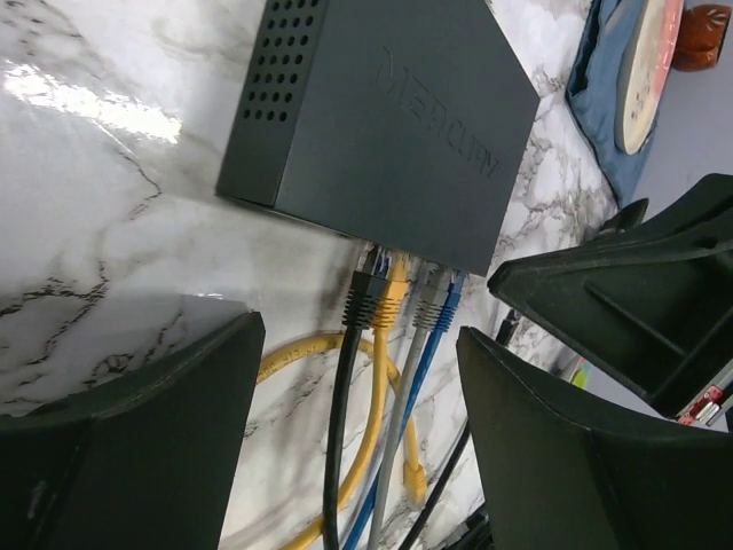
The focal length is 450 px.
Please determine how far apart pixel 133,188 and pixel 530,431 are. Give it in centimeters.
around 10.6 cm

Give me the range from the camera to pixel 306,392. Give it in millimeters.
around 187 mm

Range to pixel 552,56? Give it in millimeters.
around 299 mm

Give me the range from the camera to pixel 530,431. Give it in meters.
around 0.083 m

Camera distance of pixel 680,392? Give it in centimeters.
around 17.5 cm

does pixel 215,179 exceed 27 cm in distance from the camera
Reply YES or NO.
NO

